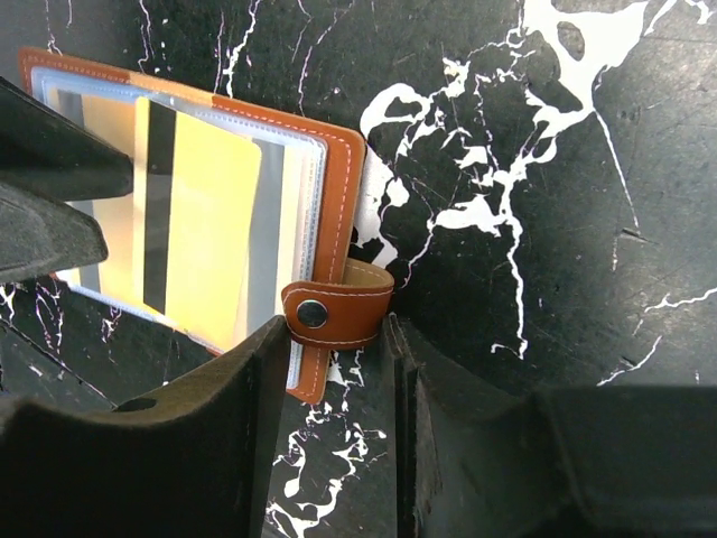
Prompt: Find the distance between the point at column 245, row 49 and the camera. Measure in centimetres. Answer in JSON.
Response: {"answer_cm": 14.2}

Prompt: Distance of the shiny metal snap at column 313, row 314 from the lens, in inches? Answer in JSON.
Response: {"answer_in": 5.3}

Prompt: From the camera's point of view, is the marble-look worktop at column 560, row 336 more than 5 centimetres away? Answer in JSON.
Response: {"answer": true}

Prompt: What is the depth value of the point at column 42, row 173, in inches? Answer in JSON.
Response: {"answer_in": 6.1}

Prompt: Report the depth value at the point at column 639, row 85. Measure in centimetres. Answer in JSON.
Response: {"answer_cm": 10.3}

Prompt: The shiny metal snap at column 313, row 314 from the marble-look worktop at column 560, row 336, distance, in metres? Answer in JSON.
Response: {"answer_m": 0.074}

